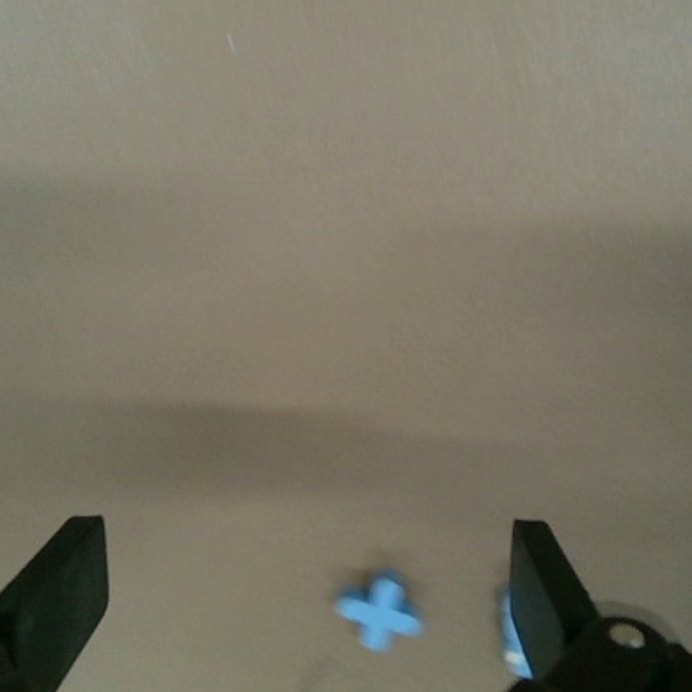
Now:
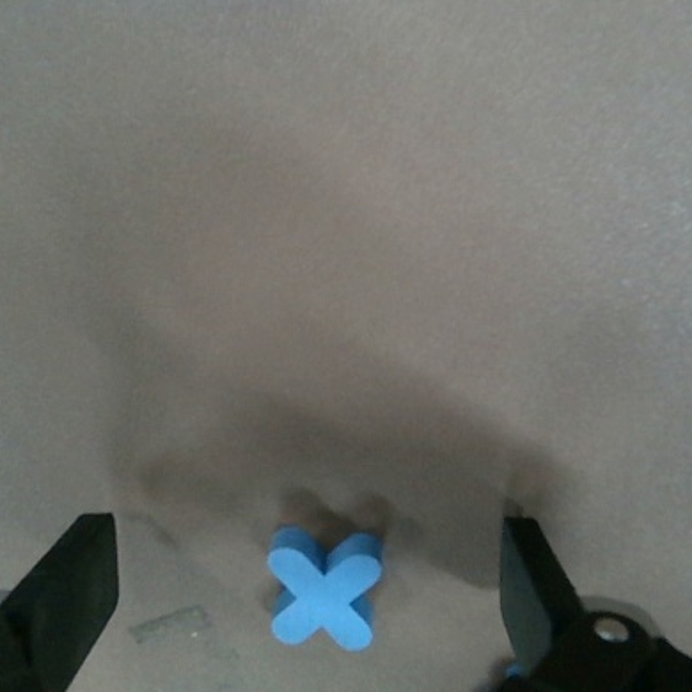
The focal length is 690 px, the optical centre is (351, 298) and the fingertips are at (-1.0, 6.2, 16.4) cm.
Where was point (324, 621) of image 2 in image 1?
[409, 648]
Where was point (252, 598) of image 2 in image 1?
[353, 640]
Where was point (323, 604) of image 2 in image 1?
[402, 635]
